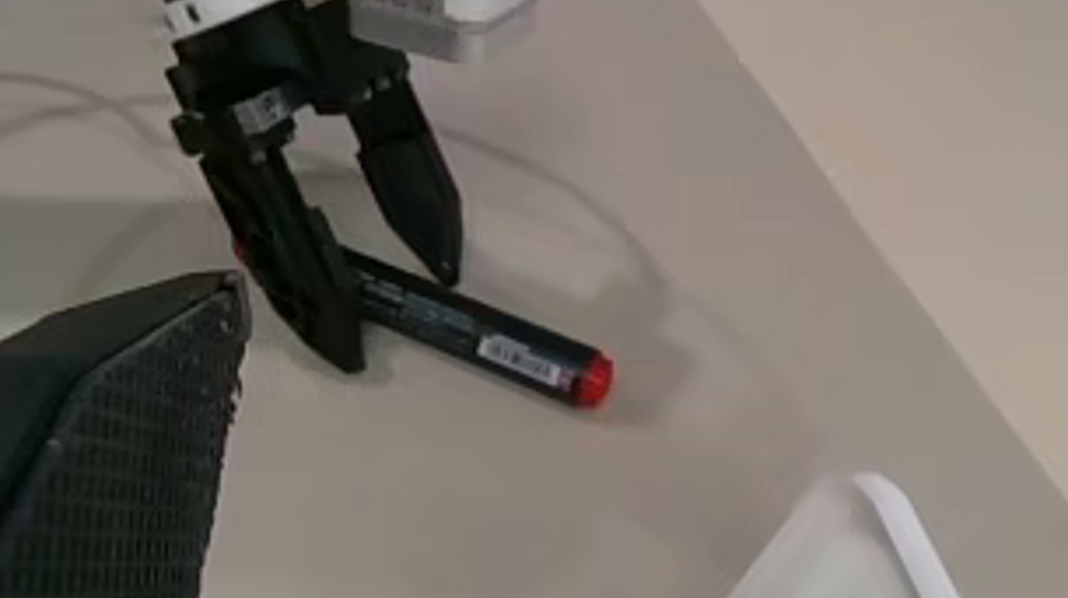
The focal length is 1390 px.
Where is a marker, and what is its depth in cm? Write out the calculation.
Pixel: (460, 326)
Edges: (361, 287), (610, 389)
Size in the image = sqrt((610 - 361)^2 + (389 - 287)^2) = 269 px
Real size: about 8.0 cm
Distance = focal length * real size / size in the image = 1390 * 8.0 / 269 = 41.3 cm
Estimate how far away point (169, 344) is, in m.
0.088
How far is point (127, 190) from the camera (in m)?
0.430
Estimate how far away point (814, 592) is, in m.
0.254
